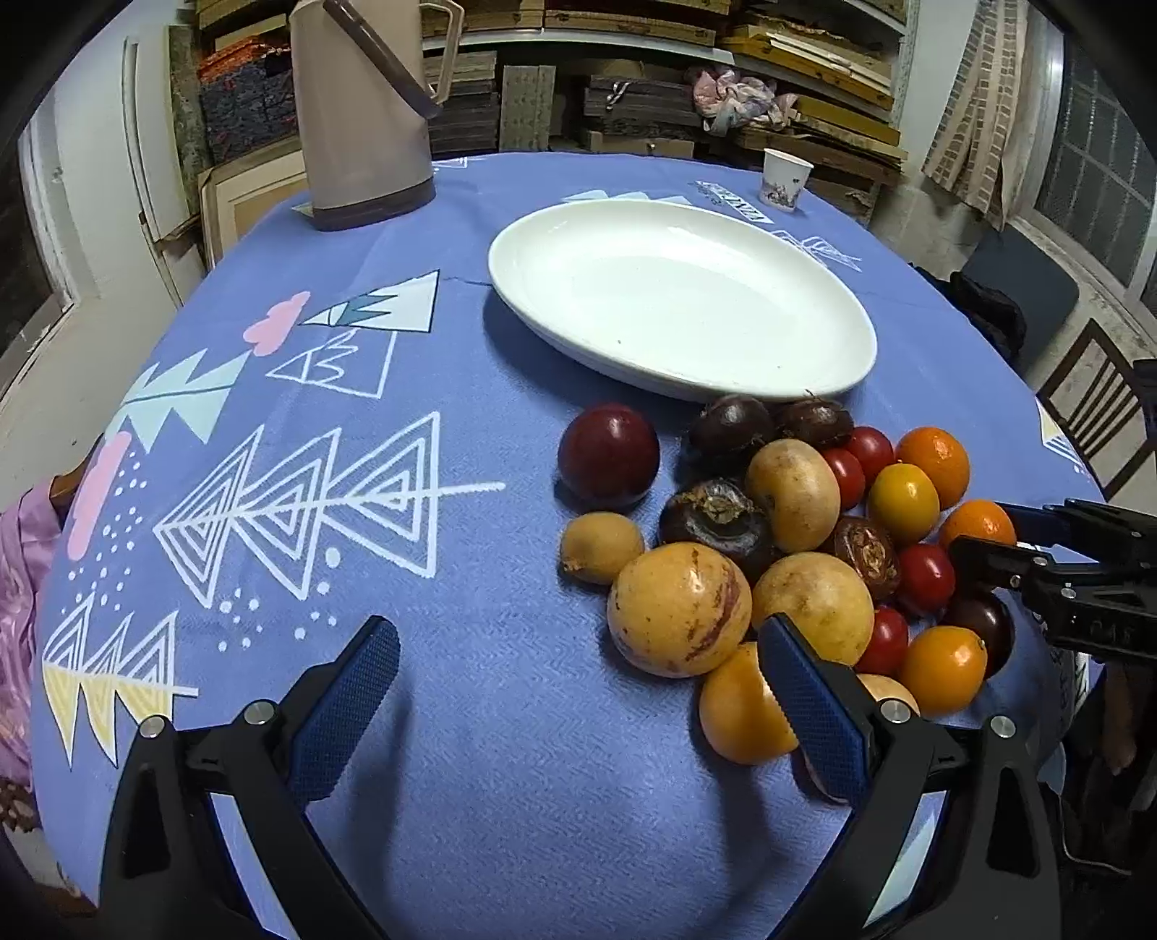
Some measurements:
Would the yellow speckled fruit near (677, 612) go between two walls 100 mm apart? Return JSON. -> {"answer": true}
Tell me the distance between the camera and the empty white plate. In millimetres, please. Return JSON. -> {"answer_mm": 280}
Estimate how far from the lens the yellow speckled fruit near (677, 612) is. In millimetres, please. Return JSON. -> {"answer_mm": 117}
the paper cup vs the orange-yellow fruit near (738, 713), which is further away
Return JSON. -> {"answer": "paper cup"}
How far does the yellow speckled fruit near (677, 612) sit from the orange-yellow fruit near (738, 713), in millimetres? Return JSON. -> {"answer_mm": 37}
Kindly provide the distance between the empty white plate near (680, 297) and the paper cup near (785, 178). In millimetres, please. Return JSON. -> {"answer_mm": 398}
